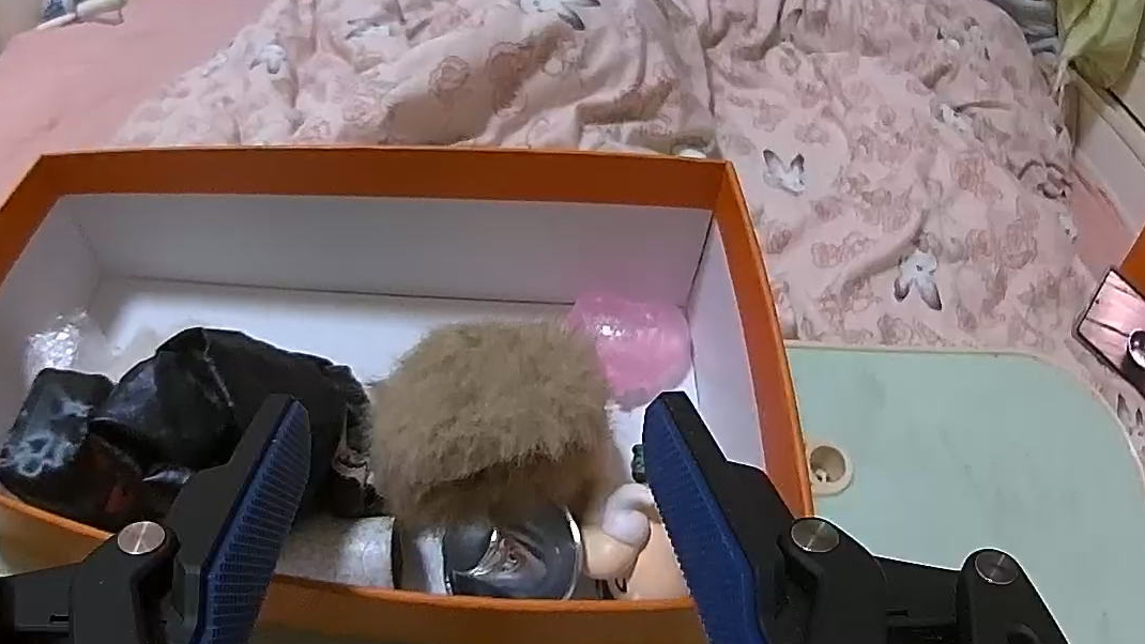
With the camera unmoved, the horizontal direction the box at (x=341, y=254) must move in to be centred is right.
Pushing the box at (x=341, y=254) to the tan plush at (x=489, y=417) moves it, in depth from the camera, closer
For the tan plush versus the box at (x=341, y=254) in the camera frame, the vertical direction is down.
